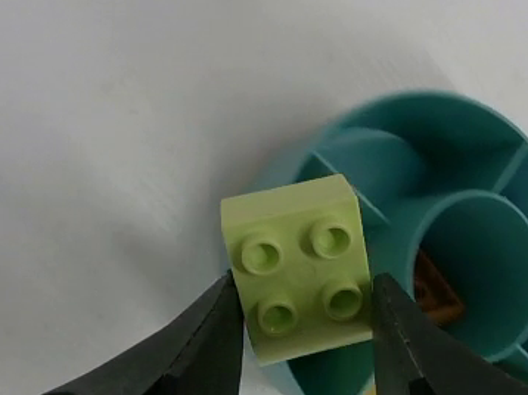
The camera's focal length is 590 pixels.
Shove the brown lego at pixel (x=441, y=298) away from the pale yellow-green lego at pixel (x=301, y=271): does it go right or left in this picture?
right
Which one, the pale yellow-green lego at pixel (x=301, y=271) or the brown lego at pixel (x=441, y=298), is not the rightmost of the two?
the pale yellow-green lego
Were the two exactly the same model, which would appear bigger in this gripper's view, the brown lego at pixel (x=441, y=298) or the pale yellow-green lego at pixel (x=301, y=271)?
the pale yellow-green lego
